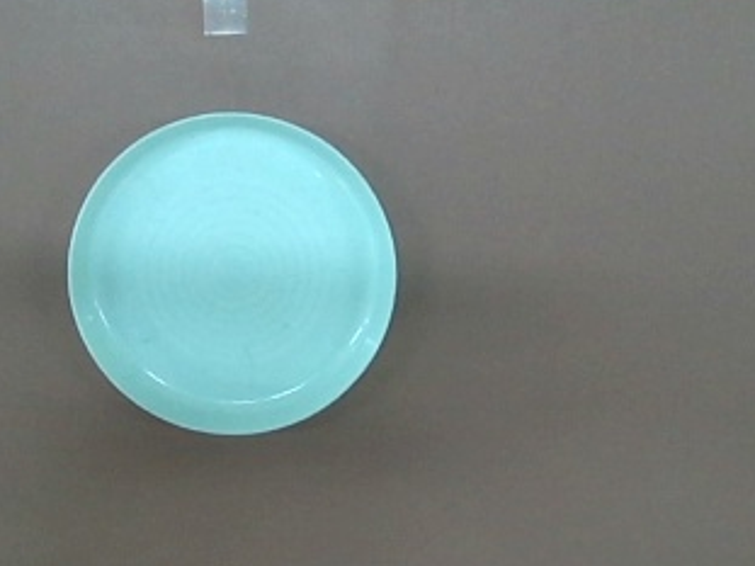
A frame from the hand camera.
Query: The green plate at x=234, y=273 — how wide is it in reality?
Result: Roughly 7.2 inches
